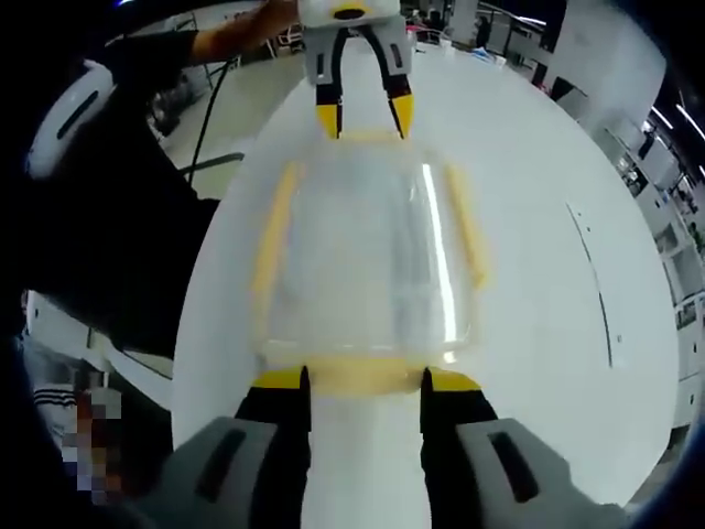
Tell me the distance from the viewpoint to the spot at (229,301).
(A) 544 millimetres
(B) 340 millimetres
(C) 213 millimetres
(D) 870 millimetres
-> C
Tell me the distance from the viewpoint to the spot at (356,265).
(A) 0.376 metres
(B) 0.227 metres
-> B
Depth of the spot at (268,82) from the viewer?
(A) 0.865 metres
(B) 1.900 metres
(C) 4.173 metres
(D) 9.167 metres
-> B
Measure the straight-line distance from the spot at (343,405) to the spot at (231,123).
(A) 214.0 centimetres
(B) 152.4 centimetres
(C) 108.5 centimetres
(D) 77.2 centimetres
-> A
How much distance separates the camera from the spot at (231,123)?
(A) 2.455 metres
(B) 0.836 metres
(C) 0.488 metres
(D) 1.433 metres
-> D
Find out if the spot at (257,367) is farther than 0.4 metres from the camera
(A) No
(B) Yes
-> A
